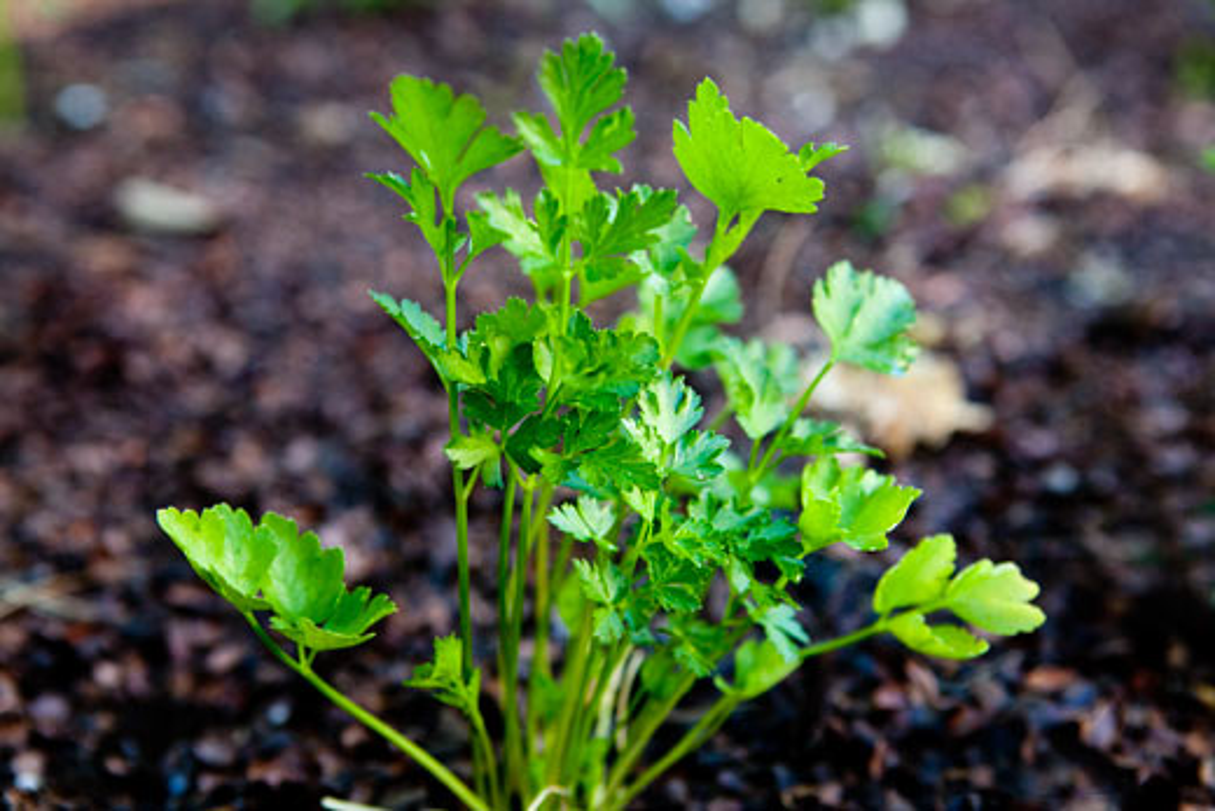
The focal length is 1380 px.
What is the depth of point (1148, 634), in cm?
42.8
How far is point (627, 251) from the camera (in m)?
0.277
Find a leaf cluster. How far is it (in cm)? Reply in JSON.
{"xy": [276, 576], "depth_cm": 28.6}
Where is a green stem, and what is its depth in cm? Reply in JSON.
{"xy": [459, 473], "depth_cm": 28.8}
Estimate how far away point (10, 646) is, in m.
0.427
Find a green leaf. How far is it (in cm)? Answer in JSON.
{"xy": [739, 160], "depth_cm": 26.9}
